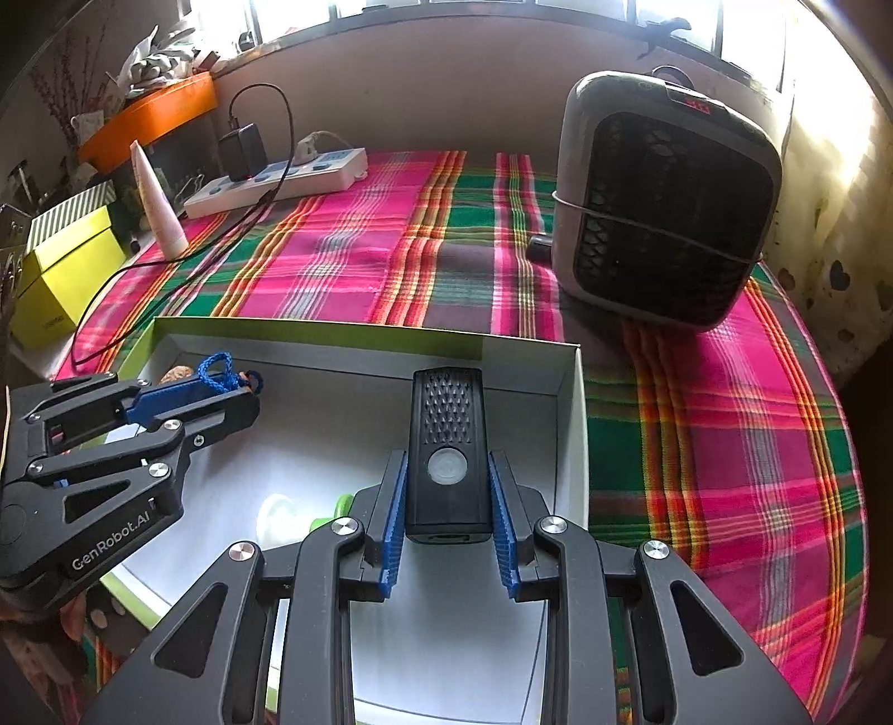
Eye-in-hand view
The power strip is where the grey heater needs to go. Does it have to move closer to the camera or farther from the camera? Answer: farther
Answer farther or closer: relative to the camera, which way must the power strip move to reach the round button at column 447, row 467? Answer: closer
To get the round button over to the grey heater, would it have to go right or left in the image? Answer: right
